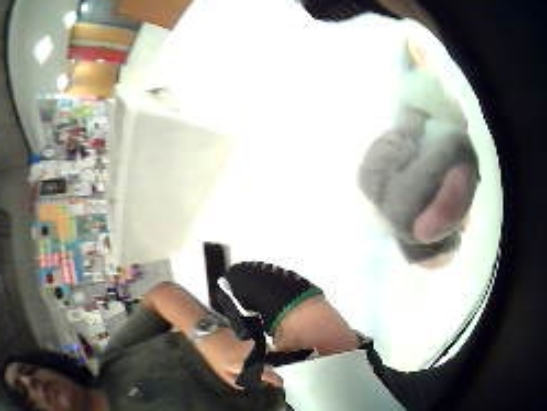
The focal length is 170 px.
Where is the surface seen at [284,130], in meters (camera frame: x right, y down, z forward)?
(0.016, -0.085, 0.192)

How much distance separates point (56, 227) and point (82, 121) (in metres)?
1.901

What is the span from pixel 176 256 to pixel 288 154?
0.348 metres

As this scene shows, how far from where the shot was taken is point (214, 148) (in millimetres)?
215

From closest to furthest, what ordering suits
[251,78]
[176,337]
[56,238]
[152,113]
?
[152,113], [251,78], [176,337], [56,238]

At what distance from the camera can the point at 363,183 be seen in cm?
15.7

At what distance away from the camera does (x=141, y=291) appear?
155.0cm

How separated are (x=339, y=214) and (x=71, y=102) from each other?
4.055 m

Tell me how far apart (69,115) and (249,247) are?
3.659 m

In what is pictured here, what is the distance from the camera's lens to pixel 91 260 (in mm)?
1144

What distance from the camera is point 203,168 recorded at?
225 millimetres

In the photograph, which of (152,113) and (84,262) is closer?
(152,113)

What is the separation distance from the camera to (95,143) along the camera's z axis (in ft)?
5.075

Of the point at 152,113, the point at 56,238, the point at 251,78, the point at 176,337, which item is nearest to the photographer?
the point at 152,113

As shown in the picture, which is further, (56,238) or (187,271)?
(56,238)

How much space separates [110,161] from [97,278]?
6.807ft

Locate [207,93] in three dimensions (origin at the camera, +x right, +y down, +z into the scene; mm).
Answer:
(-97, -194, 243)

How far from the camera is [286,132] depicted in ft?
0.627

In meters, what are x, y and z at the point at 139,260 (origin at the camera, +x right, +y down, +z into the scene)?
(-0.266, 0.118, 0.264)

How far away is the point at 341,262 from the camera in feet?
0.571

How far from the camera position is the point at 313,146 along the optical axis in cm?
17.8

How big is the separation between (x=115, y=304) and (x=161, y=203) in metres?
2.247

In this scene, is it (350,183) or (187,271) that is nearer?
(350,183)
